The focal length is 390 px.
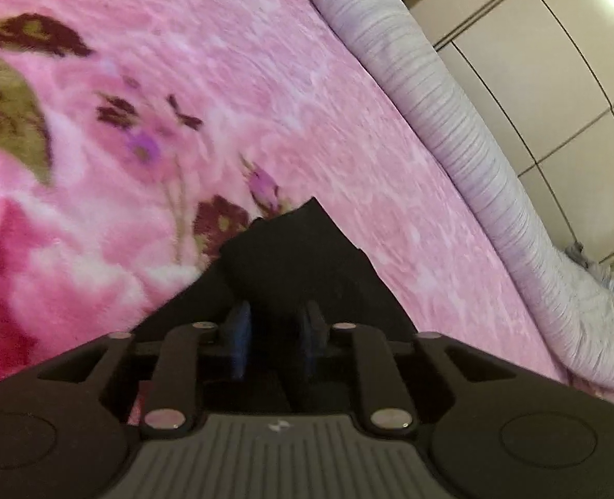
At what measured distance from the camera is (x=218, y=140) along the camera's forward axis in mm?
220

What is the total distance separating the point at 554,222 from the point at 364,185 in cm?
207.6

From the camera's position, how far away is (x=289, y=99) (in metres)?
0.329

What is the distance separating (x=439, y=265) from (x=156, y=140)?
1.169 ft

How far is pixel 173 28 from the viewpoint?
0.782 ft

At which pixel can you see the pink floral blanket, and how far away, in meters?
(233, 81), 0.268 meters

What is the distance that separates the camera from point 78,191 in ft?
0.432

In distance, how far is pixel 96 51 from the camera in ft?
0.557

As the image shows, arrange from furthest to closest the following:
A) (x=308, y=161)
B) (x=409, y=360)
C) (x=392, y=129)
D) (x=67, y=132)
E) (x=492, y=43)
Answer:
(x=492, y=43), (x=392, y=129), (x=308, y=161), (x=67, y=132), (x=409, y=360)

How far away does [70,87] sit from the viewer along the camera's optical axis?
5.77 inches

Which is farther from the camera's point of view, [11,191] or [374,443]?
[11,191]

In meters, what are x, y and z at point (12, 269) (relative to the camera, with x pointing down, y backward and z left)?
(0.009, -0.101, 0.097)

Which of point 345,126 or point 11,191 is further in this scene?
point 345,126

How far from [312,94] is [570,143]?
2.166m

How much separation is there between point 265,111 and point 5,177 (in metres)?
0.210

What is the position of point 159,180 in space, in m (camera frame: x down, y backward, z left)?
(-0.032, -0.169, 0.069)

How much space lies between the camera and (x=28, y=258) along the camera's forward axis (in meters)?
0.106

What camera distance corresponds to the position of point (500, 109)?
1.875 metres
